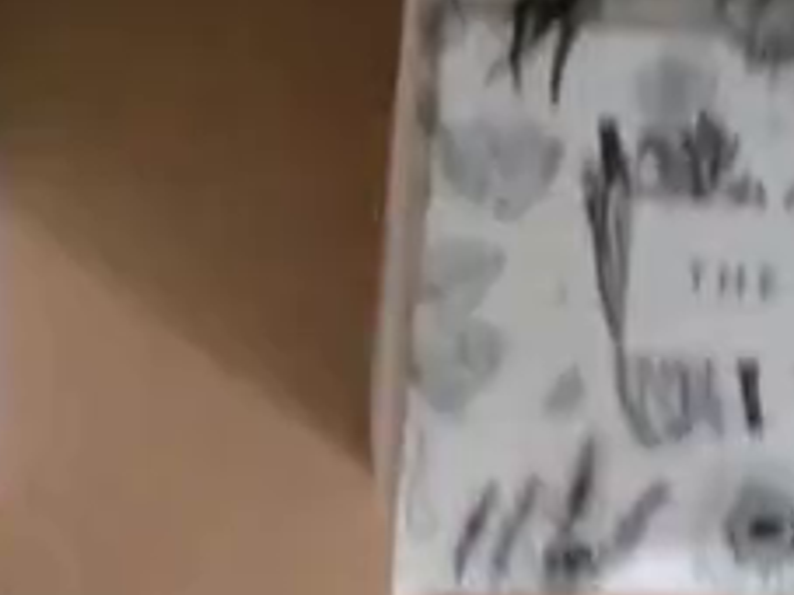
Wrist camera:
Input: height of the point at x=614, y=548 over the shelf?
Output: 186mm
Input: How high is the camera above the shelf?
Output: 387mm
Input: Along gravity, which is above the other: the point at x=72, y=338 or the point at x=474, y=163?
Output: The point at x=474, y=163
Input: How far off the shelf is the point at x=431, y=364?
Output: 187mm
